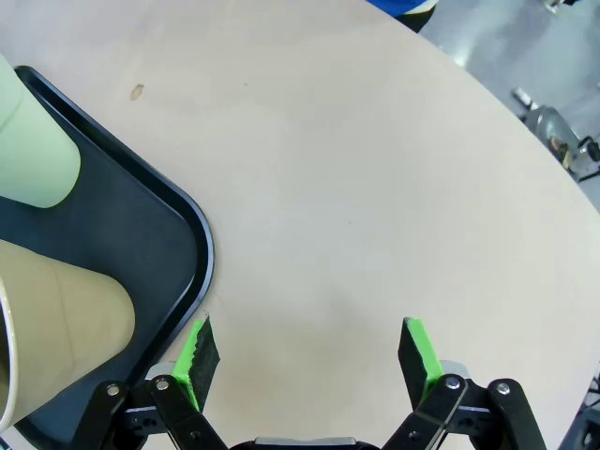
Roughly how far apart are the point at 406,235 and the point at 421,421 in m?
0.202

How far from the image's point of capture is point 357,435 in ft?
0.783

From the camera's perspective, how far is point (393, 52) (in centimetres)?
29.7

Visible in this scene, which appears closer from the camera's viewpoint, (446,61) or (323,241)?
(323,241)

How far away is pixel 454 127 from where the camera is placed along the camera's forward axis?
0.292m

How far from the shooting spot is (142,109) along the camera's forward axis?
0.832ft

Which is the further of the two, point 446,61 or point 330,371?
point 446,61

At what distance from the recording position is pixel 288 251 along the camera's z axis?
0.830ft

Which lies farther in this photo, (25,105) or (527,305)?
(527,305)

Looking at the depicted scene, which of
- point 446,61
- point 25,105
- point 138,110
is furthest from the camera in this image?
point 446,61

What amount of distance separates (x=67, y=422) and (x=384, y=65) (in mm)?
426

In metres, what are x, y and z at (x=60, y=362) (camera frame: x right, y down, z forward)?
(-0.100, 0.052, 0.108)

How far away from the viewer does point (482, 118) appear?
0.985ft

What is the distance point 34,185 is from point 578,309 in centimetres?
52.2

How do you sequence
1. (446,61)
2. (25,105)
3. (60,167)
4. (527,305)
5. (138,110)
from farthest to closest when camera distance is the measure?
1. (446,61)
2. (527,305)
3. (138,110)
4. (60,167)
5. (25,105)

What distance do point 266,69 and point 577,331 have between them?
16.70 inches

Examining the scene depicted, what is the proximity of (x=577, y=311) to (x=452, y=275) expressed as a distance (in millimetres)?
188

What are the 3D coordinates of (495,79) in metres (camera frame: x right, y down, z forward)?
(0.949, -0.778, 1.367)

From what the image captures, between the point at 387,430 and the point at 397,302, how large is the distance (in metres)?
0.109

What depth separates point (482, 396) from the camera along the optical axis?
0.095m

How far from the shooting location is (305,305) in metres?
0.249

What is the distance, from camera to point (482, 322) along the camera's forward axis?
0.267 meters

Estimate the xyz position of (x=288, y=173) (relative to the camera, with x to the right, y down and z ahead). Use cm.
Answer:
(-1.1, -4.9, 26.2)
